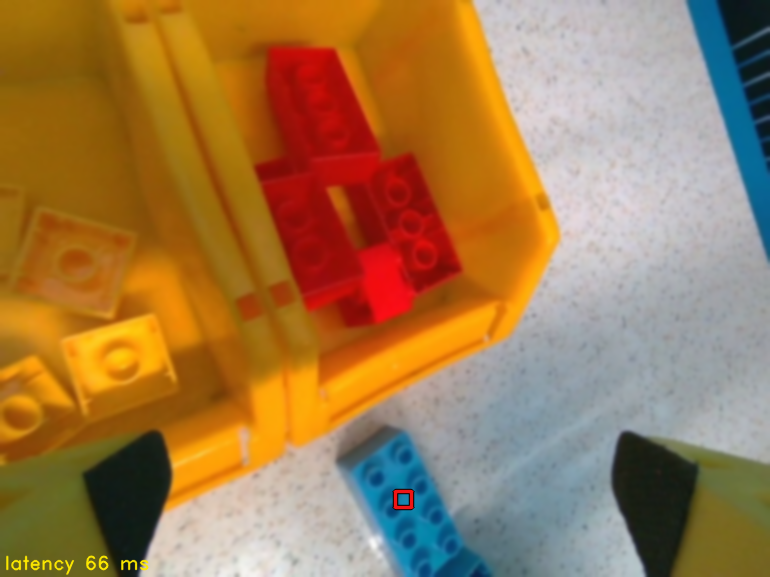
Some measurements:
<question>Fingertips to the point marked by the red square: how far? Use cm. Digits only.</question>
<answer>13.0</answer>
